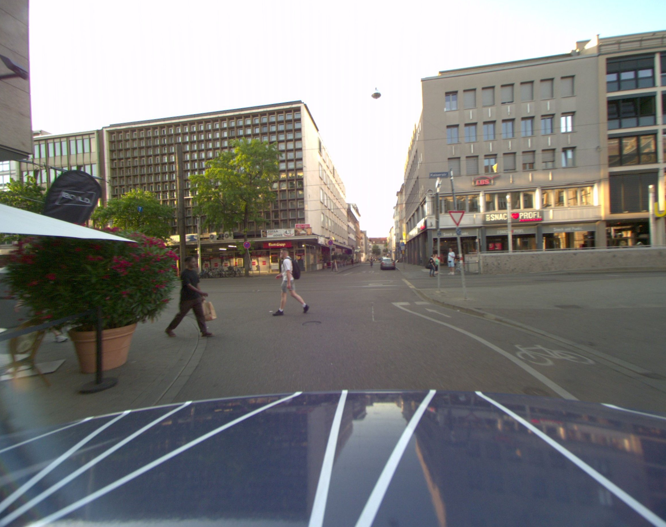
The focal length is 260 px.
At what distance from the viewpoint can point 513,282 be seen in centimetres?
1355

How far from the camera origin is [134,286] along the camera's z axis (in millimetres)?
3658

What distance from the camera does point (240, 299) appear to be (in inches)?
465

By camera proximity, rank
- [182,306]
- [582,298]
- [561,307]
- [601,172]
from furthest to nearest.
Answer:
[601,172] → [582,298] → [561,307] → [182,306]

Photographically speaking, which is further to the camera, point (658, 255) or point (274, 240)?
point (274, 240)

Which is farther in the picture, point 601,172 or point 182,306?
point 601,172

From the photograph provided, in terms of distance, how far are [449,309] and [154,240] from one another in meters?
26.9

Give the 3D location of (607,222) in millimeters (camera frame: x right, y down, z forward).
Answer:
(26475, -3977, 23698)

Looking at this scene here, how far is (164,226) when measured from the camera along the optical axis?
26.3 meters

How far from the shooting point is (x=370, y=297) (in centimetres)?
1032

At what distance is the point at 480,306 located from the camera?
23.6 feet

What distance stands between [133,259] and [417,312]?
6368 millimetres

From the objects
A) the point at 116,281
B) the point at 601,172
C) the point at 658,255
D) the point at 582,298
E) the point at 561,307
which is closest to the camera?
the point at 116,281

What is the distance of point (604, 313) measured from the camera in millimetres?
5991

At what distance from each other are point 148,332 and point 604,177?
33336 mm

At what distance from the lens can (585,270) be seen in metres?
15.6

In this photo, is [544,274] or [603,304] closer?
[603,304]

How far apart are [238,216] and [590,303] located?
23887 mm

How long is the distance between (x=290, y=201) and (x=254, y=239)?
5443mm

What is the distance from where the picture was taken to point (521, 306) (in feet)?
23.2

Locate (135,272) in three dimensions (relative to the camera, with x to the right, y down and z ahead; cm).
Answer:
(-273, 12, 376)

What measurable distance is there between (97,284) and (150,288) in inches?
21.6

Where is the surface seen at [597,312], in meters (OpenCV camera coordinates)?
(6.58, 1.22, 6.14)
